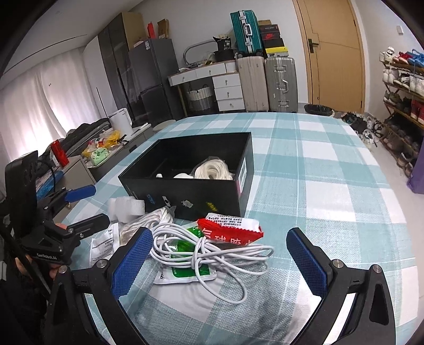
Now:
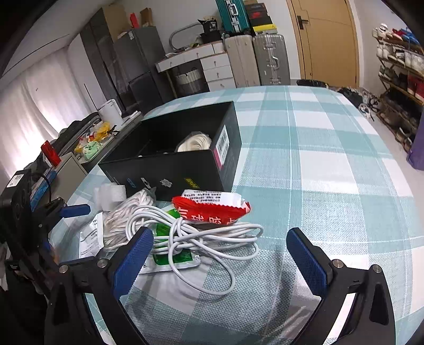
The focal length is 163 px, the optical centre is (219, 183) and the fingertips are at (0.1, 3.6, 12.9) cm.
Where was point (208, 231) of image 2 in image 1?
[229, 250]
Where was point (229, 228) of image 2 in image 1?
[246, 249]
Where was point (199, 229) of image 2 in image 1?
[220, 248]
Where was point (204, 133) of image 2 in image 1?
[222, 159]
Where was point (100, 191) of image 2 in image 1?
[117, 203]
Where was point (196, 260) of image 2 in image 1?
[213, 274]
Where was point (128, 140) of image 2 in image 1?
[146, 157]
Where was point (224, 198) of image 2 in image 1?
[244, 223]
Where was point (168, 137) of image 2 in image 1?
[184, 158]
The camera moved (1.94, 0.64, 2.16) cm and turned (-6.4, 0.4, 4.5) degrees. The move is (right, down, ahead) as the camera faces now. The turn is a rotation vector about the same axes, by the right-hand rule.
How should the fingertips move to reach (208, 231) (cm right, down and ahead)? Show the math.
Same point in image 1: (229, 250)
Lens distortion: small
With the camera's turn undone = (229, 250) rotated by (6.4, -0.4, -4.5) degrees = (232, 229)
Disparity in x = 232 - 208 = 24 px
Pixels from centre = 232 - 219 = 13 px
Depth = (focal length * move right - pixels from centre * move ahead) / disparity = (163 * 1.94 - 13 * 2.16) / 24 = (316.22 - 28.08) / 24 = 288.14 / 24 = 12.0 cm
Right of the camera = (x - centre x) * depth / focal length = (208 - 219) * 12.0 / 163 = -0.8 cm
Down from the camera = (y - centre y) * depth / focal length = (231 - 183) * 12.0 / 163 = 3.5 cm
Offset = (right, down, depth) - fingertips = (-0.8, 3.5, 12.0) - (0.1, 3.6, 12.9) = (-0.9, -0.1, -0.9) cm
If I closed now, would that point be between the fingertips? yes
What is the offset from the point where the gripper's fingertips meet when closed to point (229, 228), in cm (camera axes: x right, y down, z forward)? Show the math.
Same point in image 1: (246, 249)
Lens distortion: too large to triangulate
Depth: about 11.6 cm
Right of the camera = (x - centre x) * depth / focal length = (229 - 219) * 11.6 / 163 = 0.7 cm
Down from the camera = (y - centre y) * depth / focal length = (228 - 183) * 11.6 / 163 = 3.2 cm
Offset = (right, down, depth) - fingertips = (0.7, 3.2, 11.6) - (0.1, 3.6, 12.9) = (0.6, -0.4, -1.3) cm
If I closed now, would that point be between the fingertips? yes
